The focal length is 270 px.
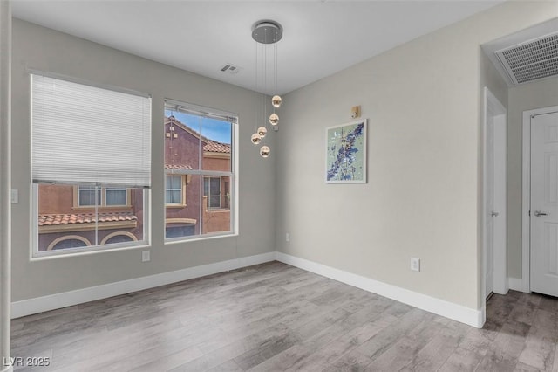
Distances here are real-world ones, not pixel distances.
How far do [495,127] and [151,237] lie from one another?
454cm

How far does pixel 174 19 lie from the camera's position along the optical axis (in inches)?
102

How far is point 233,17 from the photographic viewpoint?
2543mm

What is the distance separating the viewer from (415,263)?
2.88 metres

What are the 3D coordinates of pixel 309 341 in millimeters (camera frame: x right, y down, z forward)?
(257, 1287, 2232)

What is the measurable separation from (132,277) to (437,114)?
387 centimetres

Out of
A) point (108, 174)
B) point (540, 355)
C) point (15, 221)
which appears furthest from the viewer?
point (108, 174)

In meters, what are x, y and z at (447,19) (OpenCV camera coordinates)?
(1.62, -1.59, 2.57)

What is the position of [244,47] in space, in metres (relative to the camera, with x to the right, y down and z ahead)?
(-0.40, -1.59, 3.08)

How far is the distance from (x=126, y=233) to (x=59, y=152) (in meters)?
1.14

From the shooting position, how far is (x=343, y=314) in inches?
106

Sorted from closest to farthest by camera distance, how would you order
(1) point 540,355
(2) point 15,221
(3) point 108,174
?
(1) point 540,355, (2) point 15,221, (3) point 108,174

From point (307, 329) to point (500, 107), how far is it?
3.25 m

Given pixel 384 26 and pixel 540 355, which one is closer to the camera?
pixel 540 355

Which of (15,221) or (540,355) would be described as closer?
(540,355)

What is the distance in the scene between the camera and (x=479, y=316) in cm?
244

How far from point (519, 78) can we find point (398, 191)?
1923 mm

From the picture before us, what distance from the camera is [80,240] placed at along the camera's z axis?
3.01 metres

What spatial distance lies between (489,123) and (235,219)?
3.59 meters

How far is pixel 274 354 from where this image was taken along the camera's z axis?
204 cm

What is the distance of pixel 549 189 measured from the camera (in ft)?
10.2

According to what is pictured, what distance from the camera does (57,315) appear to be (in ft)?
8.57
